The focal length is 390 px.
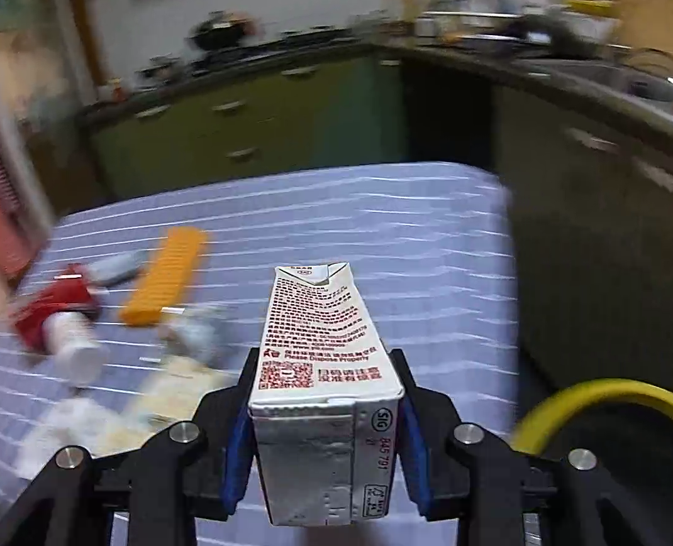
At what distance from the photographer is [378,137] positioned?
1700 mm

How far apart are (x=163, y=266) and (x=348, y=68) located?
1411 mm

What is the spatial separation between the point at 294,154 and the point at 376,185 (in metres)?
1.267

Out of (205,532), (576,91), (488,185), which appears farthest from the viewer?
(576,91)

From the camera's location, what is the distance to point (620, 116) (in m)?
0.483

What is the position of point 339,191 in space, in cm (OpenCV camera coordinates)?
(0.5, -10.1, 47.6)

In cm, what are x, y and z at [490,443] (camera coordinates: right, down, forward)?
(3.3, 3.6, 7.2)

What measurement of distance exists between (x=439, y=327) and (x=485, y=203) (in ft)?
0.674

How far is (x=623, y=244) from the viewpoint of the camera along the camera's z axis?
22.42 inches

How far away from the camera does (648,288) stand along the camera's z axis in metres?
0.527

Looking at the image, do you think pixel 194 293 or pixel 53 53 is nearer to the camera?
pixel 194 293

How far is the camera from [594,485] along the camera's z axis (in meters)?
0.056

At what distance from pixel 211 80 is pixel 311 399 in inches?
63.36

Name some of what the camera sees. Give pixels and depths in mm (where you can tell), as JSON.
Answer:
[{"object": "white drink carton", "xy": [320, 357], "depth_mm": 100}, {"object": "yellow-rimmed bin", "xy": [663, 477]}]

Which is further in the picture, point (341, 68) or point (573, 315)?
point (341, 68)

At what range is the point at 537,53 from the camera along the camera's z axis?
859 mm

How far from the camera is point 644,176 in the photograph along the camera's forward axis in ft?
1.561

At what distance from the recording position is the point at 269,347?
0.107 metres
